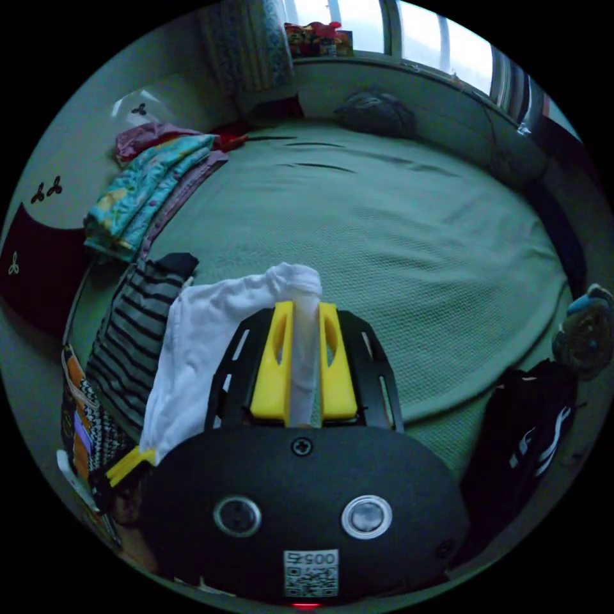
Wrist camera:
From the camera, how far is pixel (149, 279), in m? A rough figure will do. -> Approximately 0.30 m.
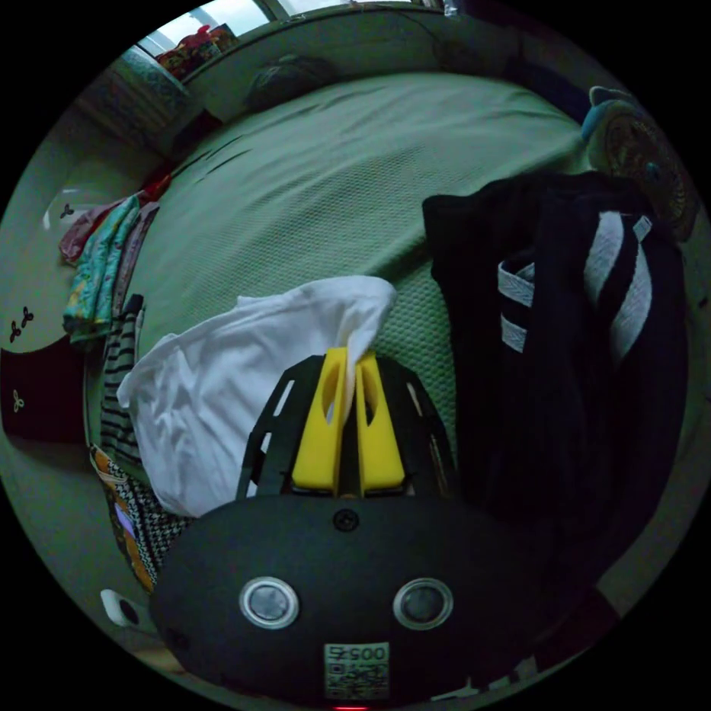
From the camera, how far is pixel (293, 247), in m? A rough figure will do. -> Approximately 0.26 m.
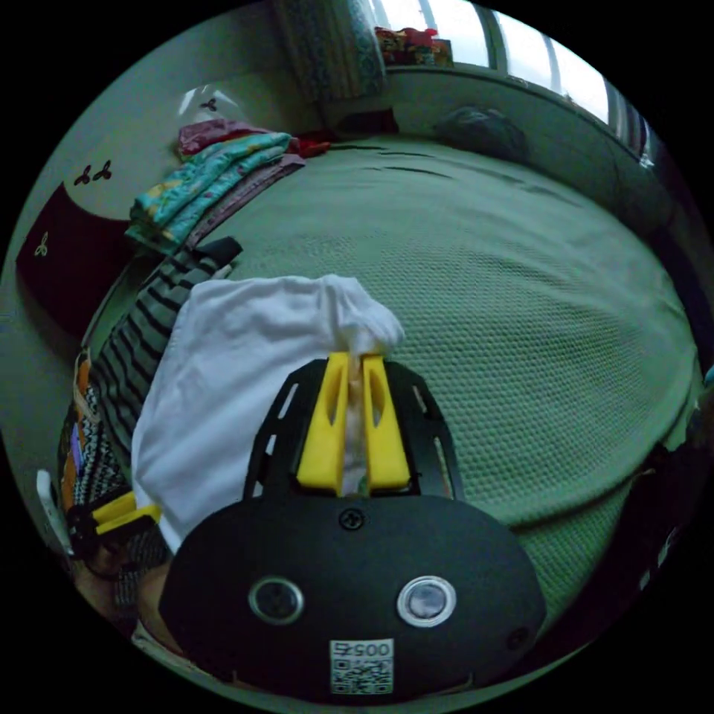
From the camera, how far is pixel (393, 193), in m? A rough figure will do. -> Approximately 0.33 m.
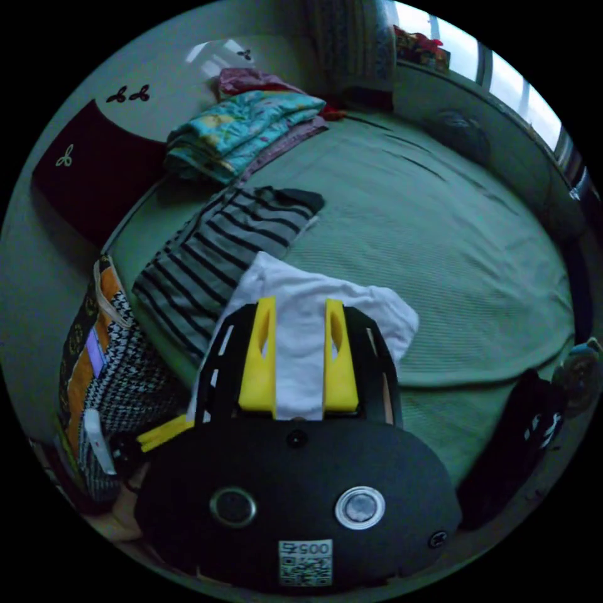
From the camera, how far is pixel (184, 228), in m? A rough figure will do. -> Approximately 0.34 m.
